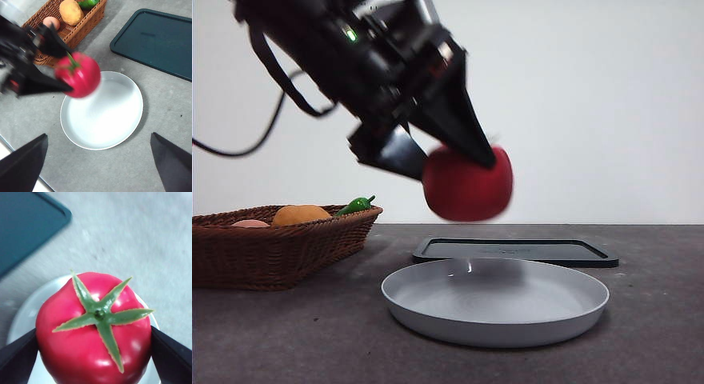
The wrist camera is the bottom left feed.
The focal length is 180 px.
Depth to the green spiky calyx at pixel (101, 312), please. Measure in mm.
113 mm

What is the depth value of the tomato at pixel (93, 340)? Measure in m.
0.106 m

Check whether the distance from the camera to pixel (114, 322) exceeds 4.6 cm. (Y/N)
Y

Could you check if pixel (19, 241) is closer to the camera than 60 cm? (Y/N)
Y

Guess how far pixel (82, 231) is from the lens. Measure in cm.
32.9 cm

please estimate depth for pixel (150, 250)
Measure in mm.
345 mm

